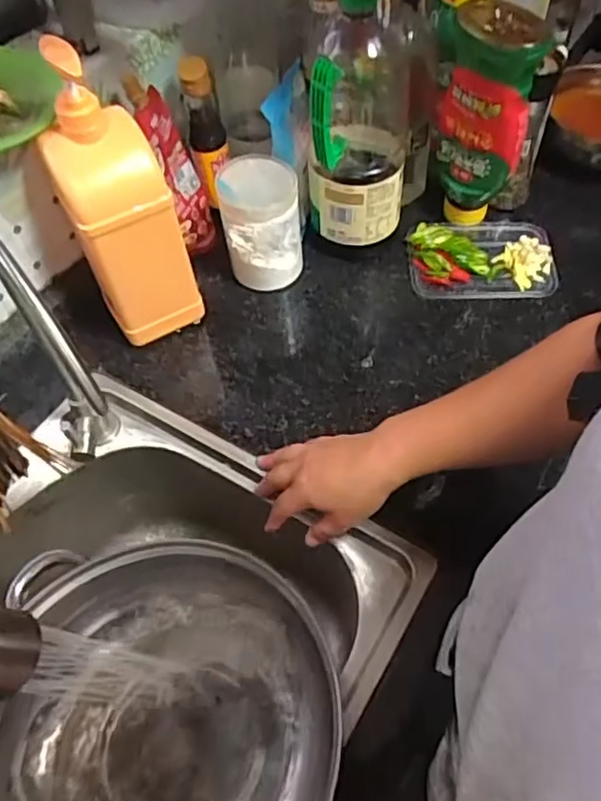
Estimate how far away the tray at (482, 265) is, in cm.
76.7
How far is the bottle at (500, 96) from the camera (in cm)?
70.9
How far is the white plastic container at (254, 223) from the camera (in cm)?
70.9
